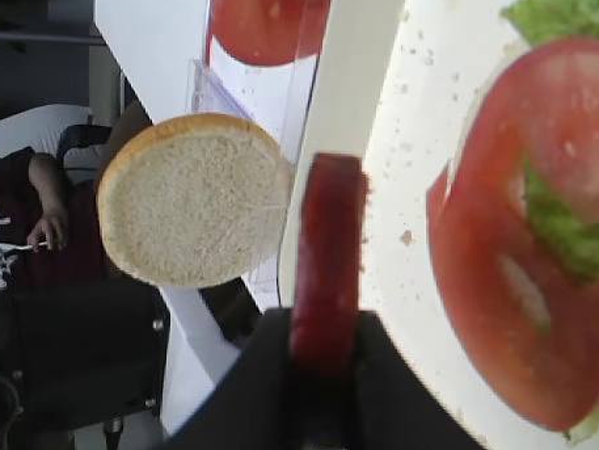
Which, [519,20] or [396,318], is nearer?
[519,20]

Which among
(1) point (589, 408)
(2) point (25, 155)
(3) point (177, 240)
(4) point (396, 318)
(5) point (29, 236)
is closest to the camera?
(1) point (589, 408)

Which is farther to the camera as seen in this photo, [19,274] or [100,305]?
[19,274]

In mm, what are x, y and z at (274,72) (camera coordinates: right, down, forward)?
(-13, -76, 317)

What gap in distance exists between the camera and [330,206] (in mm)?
94

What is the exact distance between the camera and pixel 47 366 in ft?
1.355

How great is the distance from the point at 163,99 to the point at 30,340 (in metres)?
0.195

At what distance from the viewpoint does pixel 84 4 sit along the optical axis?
3009 millimetres

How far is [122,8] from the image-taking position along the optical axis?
58.1cm

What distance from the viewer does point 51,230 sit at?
1.639m

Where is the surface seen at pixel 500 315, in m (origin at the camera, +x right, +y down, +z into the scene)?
(0.051, 0.023, 0.163)

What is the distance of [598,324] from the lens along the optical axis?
0.131 meters

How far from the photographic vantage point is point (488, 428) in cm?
20.1

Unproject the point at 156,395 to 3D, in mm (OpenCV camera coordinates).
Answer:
(-100, 119, 466)

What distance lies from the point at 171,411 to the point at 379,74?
321 mm

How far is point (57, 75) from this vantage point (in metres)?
3.251

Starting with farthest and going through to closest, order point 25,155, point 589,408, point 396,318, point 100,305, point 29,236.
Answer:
point 25,155 → point 29,236 → point 100,305 → point 396,318 → point 589,408

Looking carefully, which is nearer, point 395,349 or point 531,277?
point 395,349

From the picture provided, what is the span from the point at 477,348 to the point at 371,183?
0.300 ft

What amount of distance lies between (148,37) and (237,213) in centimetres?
28.4

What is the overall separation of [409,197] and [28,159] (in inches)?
70.31

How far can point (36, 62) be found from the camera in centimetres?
318.4

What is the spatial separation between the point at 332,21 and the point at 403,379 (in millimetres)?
153
